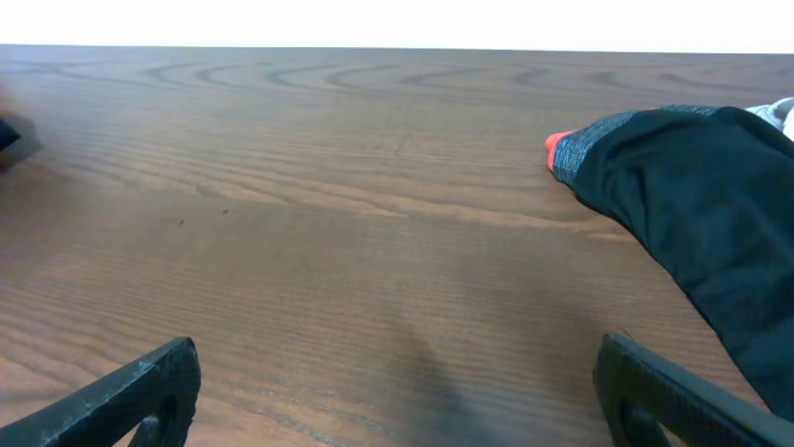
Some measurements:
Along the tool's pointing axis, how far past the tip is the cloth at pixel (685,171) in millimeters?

206

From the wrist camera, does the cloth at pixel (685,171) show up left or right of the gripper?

right

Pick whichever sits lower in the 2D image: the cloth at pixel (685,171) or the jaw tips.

the jaw tips

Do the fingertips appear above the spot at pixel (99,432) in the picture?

yes

